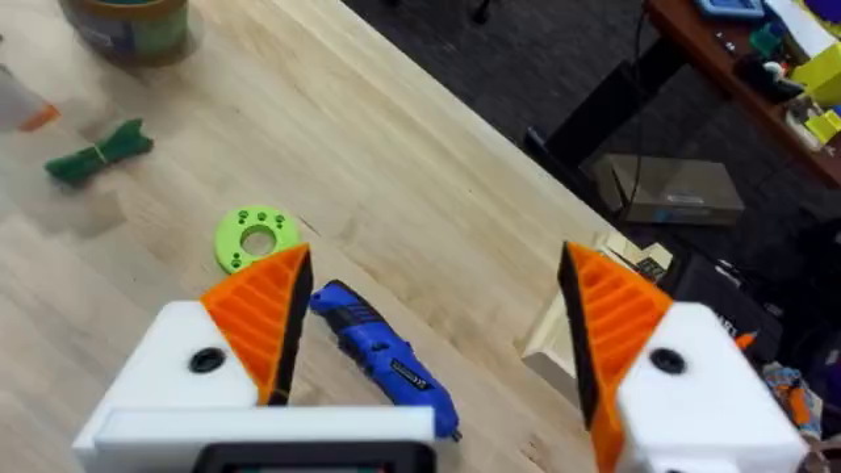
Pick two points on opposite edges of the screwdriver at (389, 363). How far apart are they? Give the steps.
Actual size: about 5.2 cm
Endpoints: (372, 380), (409, 344)
Apparent size = sqrt((409 - 372)^2 + (380 - 344)^2) = 52 px
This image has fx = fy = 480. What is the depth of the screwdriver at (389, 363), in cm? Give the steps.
Depth = focal length * actual size / apparent size = 480 * 5.2 / 52 = 48.0 cm
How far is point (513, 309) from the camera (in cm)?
61.4
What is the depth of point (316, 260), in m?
0.56
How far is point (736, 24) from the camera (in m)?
1.31
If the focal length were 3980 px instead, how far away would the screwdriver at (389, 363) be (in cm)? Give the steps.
Depth = focal length * actual size / apparent size = 3980 * 5.2 / 52 = 398.0 cm
